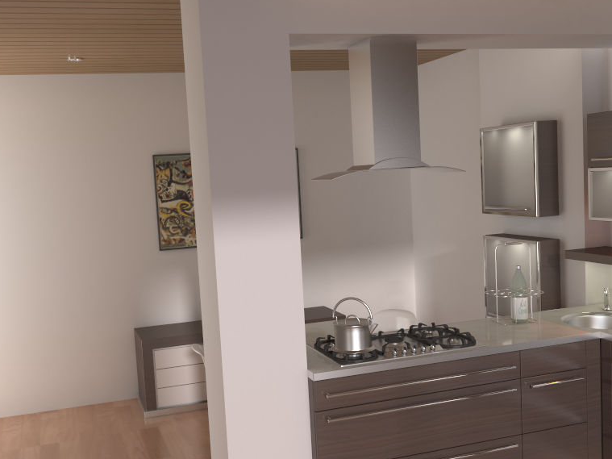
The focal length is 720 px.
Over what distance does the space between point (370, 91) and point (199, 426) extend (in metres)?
2.97

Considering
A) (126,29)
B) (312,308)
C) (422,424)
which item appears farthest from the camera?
(312,308)

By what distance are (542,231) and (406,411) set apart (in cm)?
194

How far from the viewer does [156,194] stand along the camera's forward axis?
19.4 feet

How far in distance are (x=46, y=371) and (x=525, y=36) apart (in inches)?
171

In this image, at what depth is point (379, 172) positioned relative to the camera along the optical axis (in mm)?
6613

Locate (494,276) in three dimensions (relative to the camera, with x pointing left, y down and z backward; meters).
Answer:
(-1.31, 0.33, -5.05)

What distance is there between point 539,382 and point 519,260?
127 cm

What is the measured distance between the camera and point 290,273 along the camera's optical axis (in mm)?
3253

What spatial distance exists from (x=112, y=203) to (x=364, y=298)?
8.01 feet

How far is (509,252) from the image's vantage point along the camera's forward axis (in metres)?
4.87

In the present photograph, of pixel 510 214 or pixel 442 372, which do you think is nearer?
pixel 442 372

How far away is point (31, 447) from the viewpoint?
493 cm

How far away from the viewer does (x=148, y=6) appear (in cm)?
362

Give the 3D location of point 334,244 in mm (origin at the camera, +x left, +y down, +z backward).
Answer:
(-254, 132, -6502)

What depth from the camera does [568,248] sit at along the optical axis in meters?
4.56

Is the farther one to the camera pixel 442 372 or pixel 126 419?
pixel 126 419

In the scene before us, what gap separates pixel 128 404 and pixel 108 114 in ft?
7.79

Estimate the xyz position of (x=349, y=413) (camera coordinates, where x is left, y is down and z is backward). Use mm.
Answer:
(-201, 851, -3308)

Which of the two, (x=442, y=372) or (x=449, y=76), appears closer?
(x=442, y=372)

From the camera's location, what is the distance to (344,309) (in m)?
6.57

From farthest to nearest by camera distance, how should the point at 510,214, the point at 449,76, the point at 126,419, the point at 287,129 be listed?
the point at 449,76 → the point at 126,419 → the point at 510,214 → the point at 287,129

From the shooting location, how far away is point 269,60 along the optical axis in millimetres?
3163
